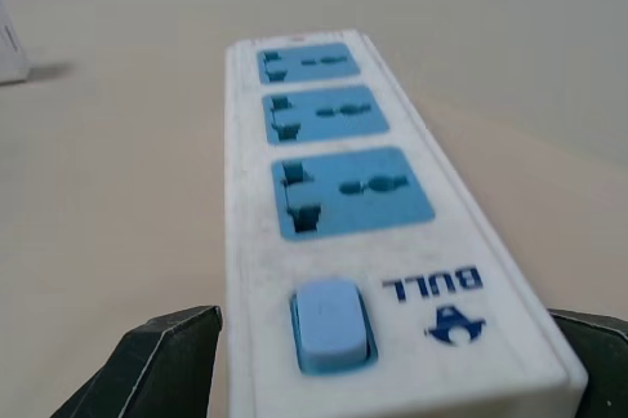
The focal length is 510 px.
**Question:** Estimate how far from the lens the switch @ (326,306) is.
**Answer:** Maybe 3.2 inches.

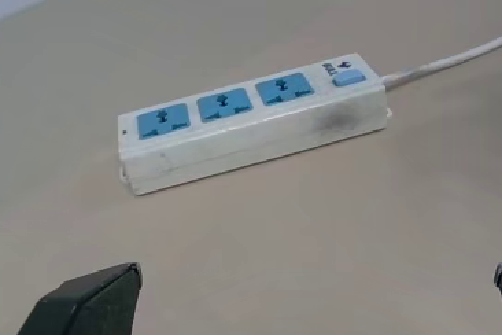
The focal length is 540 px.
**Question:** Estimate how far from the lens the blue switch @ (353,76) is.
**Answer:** Maybe 13.0 inches.

